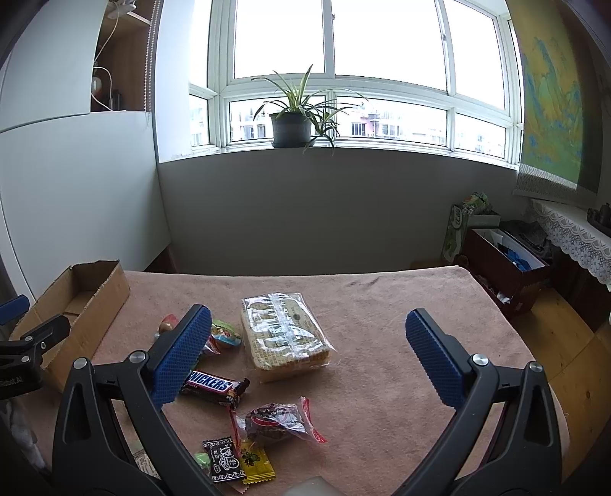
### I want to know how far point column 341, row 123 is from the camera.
137.2 cm.

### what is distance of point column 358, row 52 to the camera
114.6 cm.

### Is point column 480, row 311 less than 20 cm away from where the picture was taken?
No.

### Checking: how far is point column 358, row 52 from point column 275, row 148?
113.0 cm.

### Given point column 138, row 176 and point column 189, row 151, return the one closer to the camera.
Point column 138, row 176.

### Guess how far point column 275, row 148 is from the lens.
70.7 cm.

